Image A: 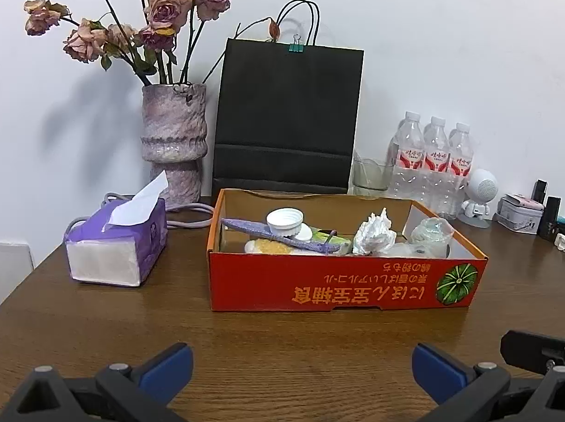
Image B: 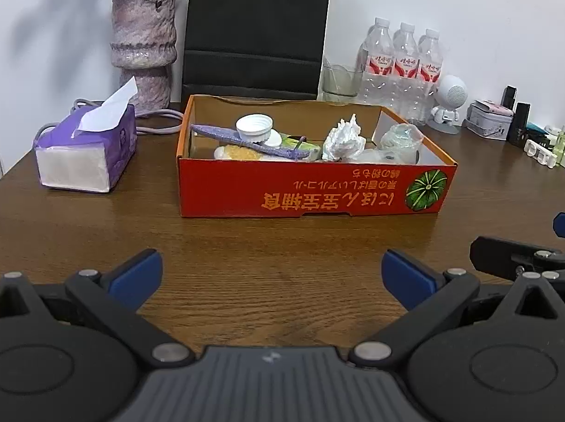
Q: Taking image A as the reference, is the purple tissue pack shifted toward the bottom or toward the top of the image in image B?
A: toward the top
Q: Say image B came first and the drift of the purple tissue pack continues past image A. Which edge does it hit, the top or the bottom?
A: the bottom
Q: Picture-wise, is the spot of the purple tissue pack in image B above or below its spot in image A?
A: above
